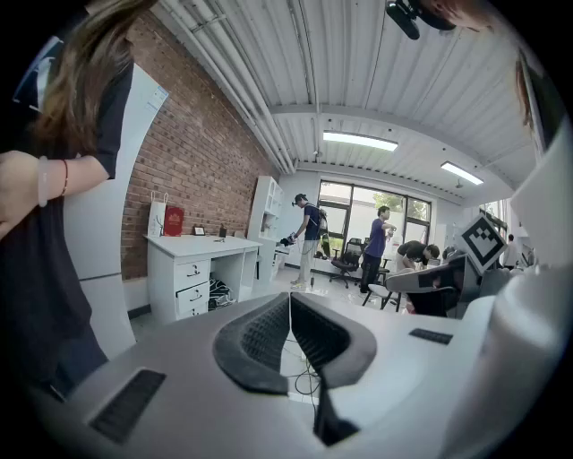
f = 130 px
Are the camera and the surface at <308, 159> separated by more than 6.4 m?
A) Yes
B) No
B) No
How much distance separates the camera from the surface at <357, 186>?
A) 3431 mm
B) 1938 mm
A) 3431 mm
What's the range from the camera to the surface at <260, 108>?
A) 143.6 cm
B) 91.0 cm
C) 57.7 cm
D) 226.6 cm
A) 143.6 cm
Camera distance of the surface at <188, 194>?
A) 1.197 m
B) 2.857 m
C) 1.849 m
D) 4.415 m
A) 1.197 m
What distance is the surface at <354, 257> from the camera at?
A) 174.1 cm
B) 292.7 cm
B) 292.7 cm
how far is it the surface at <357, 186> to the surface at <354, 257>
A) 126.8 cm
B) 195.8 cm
B) 195.8 cm
